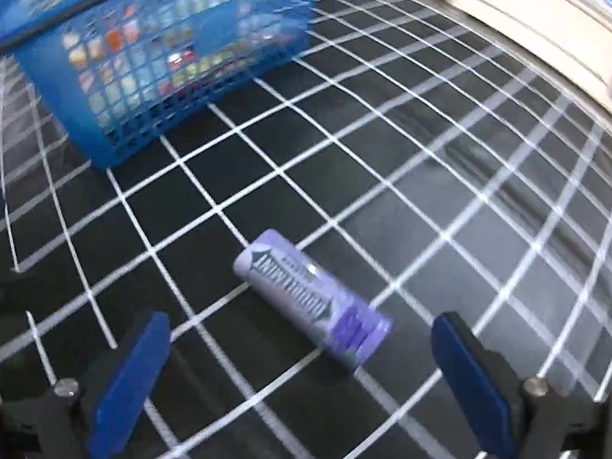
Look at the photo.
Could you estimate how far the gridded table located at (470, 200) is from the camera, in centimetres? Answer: Maybe 21 centimetres.
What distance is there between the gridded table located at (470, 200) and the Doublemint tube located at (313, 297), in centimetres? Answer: Somewhere around 13 centimetres.
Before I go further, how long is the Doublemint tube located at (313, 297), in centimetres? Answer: Roughly 8 centimetres.
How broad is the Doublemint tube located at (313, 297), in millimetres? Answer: About 28 millimetres, judging by the image.
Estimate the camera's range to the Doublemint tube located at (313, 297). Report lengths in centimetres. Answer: 15 centimetres, roughly.
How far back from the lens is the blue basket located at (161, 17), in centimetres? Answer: It's about 16 centimetres away.
